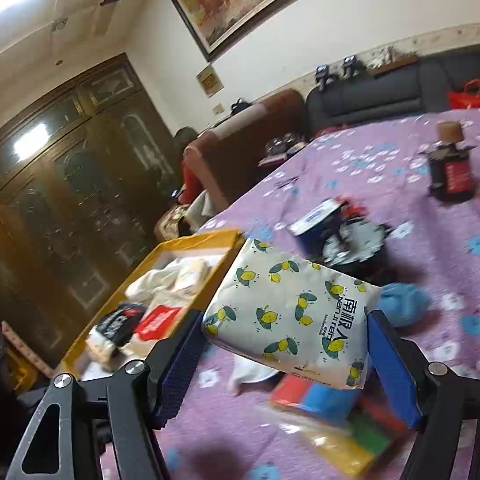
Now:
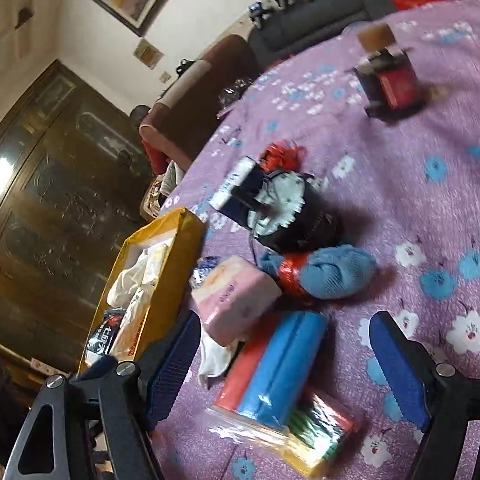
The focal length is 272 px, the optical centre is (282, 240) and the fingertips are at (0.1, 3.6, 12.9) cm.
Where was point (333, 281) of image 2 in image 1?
[398, 309]
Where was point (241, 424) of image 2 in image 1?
[296, 420]
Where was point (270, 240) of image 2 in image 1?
[346, 269]
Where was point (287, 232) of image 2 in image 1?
[360, 267]
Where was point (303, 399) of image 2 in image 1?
[357, 404]
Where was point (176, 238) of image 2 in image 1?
[228, 255]
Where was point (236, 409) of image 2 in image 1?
[297, 404]
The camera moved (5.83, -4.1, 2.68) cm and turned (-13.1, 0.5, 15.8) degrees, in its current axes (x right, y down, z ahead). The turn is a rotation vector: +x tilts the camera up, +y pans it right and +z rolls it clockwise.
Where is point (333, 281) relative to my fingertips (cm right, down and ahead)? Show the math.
Same point in image 1: (398, 309)
Lens distortion: noticeable, but triangulation still works here
With the camera's turn undone = (398, 309) rotated by (13.1, -0.5, -15.8) degrees = (399, 213)
Parallax in y = 213 - 281 = -68 px
Pixels from centre = 213 - 240 = -27 px
Depth = (focal length · move down - pixels from centre · move ahead) / parallax = (272 · (-4.1) - (-27) · 2.68) / (-68) = (-1115.2 - (-72.36)) / (-68) = -1042.84 / (-68) = 15.3 cm
Right of the camera = (x - centre x) · depth / focal length = (333 - 282) · 15.3 / 272 = 2.9 cm
Down from the camera = (y - centre y) · depth / focal length = (281 - 240) · 15.3 / 272 = 2.3 cm
From the fingertips = (right, down, depth) - fingertips = (2.9, 2.3, 15.3) - (0.1, 3.6, 12.9) = (2.8, -1.3, 2.4) cm
Between the fingers? no
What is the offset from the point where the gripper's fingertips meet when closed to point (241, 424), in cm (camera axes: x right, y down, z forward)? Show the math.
Same point in image 1: (296, 420)
Lens distortion: too large to triangulate
Estimated depth ≈ 13.9 cm
Right of the camera ≈ -2.5 cm
Down from the camera ≈ 11.4 cm
From the fingertips = (right, down, depth) - fingertips = (-2.5, 11.4, 13.9) - (0.1, 3.6, 12.9) = (-2.6, 7.8, 1.0) cm
Between the fingers? no
